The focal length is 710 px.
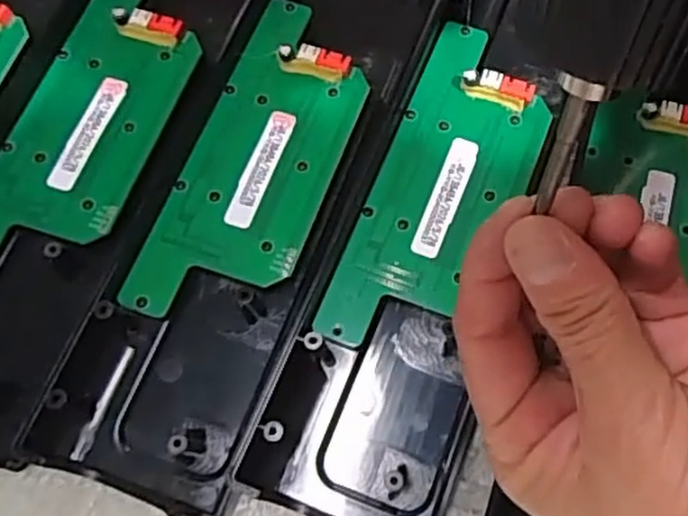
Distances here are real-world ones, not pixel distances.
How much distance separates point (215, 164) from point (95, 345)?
0.08 meters

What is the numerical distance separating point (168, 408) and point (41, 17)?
0.566 ft

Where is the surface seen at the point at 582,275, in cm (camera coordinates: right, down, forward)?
(5.2, 0.4, 15.0)

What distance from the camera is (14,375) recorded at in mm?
264

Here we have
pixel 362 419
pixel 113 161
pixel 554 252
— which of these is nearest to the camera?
pixel 554 252

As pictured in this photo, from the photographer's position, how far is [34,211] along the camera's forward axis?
10.94 inches

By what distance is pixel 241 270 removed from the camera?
0.26m

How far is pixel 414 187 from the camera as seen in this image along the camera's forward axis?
0.27 m

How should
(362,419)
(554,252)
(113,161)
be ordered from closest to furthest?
1. (554,252)
2. (362,419)
3. (113,161)

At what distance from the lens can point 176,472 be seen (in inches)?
9.85

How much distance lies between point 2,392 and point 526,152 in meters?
0.20

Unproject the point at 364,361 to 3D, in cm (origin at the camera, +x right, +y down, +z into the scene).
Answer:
(0.8, 3.6, 25.4)

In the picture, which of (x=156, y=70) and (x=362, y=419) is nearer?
(x=362, y=419)

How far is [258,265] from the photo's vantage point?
26.3 centimetres

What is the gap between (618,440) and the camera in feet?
0.48

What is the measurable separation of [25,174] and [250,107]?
3.41 inches

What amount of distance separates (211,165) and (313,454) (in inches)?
4.43

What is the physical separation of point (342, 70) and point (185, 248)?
0.298 ft

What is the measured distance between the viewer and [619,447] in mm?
146

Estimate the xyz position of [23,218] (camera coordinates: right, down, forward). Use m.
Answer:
(-0.116, -0.016, 0.278)

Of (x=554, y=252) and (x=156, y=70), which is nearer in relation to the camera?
(x=554, y=252)

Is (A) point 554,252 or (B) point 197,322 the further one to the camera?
(B) point 197,322

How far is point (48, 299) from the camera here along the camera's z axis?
27.0 cm
